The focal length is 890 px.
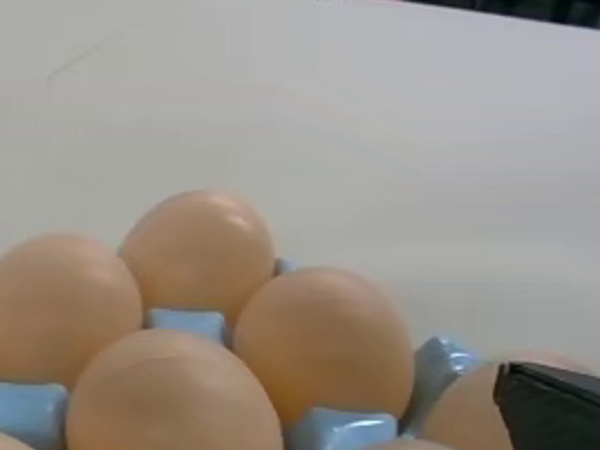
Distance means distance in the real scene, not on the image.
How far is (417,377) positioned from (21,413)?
93 millimetres

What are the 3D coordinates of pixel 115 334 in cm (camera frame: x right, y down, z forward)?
(-4.2, 2.5, 19.7)

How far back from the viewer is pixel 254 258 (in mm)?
234

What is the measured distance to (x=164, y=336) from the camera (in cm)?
18.2

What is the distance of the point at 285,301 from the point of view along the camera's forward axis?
214 millimetres

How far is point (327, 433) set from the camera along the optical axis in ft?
0.61

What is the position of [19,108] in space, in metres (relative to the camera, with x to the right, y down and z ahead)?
(-0.139, -0.059, 0.434)

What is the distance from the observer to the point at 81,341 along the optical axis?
0.19 meters

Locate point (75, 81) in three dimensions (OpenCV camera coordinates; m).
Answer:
(-0.121, -0.078, 0.475)

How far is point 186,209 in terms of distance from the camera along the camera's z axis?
0.24 metres

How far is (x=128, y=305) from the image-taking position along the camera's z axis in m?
0.20

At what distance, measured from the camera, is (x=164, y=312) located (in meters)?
0.22

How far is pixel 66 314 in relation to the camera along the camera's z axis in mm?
196
